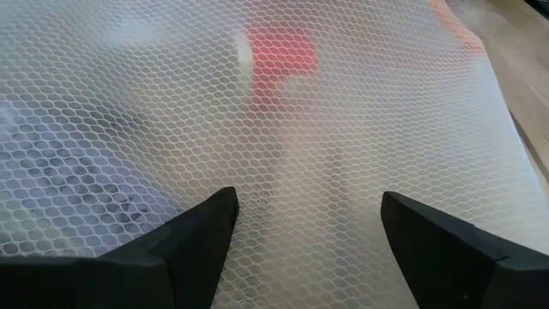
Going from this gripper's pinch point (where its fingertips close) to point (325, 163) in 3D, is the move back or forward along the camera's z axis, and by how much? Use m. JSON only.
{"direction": "forward", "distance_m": 0.029}

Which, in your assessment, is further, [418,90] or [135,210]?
[418,90]

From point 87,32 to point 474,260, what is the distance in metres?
0.201

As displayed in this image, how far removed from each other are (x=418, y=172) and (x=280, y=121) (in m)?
0.076

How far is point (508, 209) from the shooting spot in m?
0.131

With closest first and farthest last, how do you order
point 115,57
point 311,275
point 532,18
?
1. point 311,275
2. point 115,57
3. point 532,18

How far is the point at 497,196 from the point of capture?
0.134 meters

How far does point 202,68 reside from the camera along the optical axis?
0.155 meters

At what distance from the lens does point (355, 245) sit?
11.7 cm

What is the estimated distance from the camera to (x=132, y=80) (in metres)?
0.146

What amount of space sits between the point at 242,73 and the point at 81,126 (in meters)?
0.083

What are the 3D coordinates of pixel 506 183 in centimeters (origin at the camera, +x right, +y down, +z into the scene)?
(11.5, 1.3, 13.8)

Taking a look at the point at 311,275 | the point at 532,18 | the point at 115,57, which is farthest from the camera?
the point at 532,18

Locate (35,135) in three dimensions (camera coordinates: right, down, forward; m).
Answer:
(-0.102, -0.009, 0.116)

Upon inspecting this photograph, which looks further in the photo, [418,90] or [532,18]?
[532,18]

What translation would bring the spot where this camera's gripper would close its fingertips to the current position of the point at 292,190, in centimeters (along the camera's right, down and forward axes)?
(-0.3, -0.4, 1.7)

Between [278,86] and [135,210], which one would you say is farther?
[278,86]

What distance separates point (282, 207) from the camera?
0.397 ft

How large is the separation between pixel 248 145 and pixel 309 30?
94 millimetres

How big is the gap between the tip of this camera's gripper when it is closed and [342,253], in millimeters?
27

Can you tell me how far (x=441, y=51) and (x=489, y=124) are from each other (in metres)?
0.062

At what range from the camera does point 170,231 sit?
2.80 inches

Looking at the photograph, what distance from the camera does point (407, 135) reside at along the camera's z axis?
0.506 feet

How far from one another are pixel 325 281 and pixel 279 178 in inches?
1.86

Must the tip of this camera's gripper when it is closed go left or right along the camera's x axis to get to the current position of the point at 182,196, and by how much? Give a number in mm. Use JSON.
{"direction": "left", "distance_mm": 49}

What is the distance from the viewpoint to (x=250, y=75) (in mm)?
156

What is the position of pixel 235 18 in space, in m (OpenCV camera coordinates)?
(-0.026, -0.087, 0.174)
